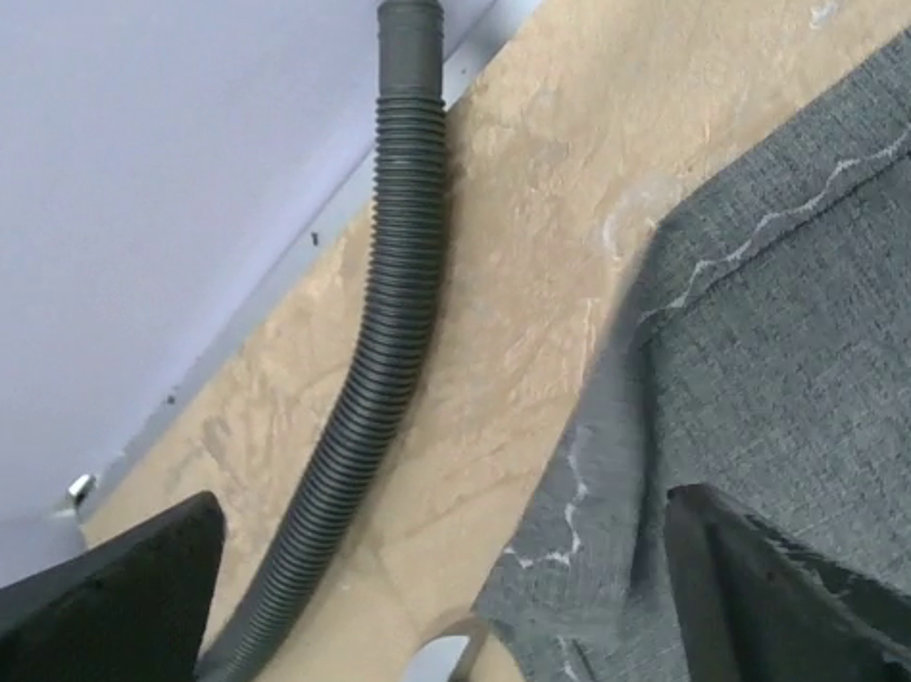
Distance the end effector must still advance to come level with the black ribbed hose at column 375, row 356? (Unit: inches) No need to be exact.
5
